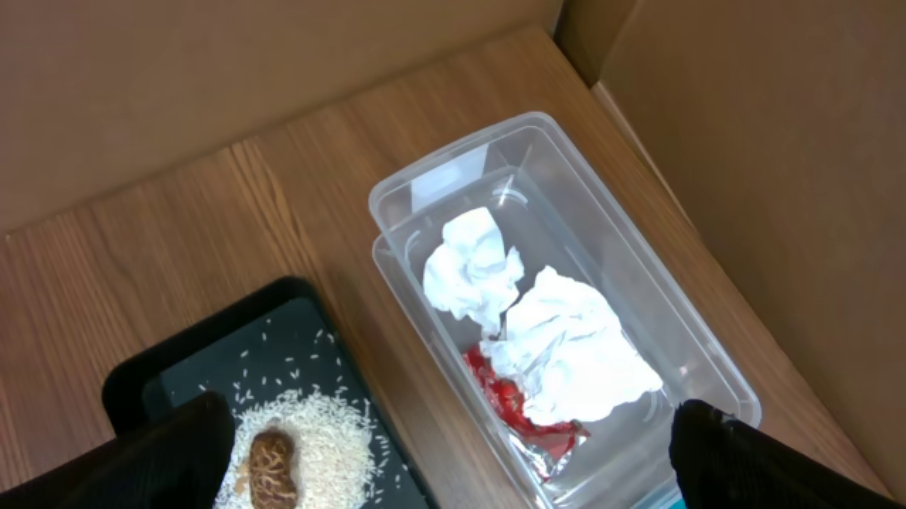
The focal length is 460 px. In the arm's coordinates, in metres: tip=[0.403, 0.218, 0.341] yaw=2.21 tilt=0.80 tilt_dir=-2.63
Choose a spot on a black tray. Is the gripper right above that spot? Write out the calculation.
Black tray: at (196, 361)
Spot straight below the gripper: (402, 414)
Offset right in the image ≈ -0.186 m
Offset up in the image ≈ 0.043 m
Image right, in the arm's axes = (cos(yaw), sin(yaw)) = (cos(2.21), sin(2.21)) = (-0.597, 0.803)
Image up, in the arm's axes = (-sin(yaw), cos(yaw)) = (-0.803, -0.597)
Move = offset right × image right + offset up × image up = -0.186 × (-0.597, 0.803) + 0.043 × (-0.803, -0.597) = (0.077, -0.175) m
Goal = tip + move = (0.403, 0.218) + (0.077, -0.175) = (0.480, 0.043) m
Length of the move = √(0.077² + (-0.175)²) = 0.191 m
Lined up (within 0.02 m)? 0.191 ≥ 0.02, so no
